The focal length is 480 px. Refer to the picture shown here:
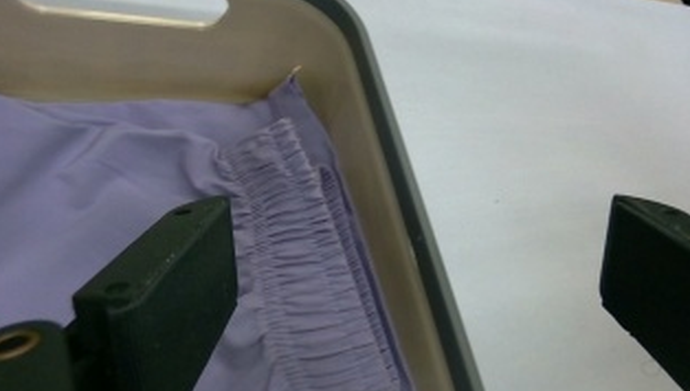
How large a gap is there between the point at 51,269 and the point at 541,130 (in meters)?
0.332

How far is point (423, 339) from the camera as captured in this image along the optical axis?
0.581ft

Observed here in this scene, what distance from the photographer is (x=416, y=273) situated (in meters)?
0.181

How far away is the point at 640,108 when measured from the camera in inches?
17.18

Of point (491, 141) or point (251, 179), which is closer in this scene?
point (251, 179)

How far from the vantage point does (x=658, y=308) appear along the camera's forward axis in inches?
3.31

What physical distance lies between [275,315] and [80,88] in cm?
15.1

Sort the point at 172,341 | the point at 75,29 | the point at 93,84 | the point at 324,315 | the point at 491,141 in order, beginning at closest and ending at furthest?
the point at 172,341
the point at 324,315
the point at 75,29
the point at 93,84
the point at 491,141

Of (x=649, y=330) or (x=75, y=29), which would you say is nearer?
(x=649, y=330)

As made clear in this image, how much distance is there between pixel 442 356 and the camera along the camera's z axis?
6.63 inches

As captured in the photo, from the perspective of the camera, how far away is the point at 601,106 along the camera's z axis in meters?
0.414

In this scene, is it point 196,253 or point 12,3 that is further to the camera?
point 12,3

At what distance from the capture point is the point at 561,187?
1.137 ft

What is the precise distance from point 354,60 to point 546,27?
1.010ft

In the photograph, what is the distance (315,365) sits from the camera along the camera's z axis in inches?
6.95

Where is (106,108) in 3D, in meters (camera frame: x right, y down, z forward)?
(-0.115, -0.042, 0.241)

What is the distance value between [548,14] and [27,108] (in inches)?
17.24

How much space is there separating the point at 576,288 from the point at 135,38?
0.971 ft

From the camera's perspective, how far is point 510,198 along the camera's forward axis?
12.75 inches

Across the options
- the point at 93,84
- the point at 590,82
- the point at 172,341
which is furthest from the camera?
the point at 590,82

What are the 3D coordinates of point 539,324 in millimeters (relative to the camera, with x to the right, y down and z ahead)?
(119, 79, 284)

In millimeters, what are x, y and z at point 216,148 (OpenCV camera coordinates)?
(-61, -23, 235)

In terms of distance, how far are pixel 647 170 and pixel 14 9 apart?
1.458 feet
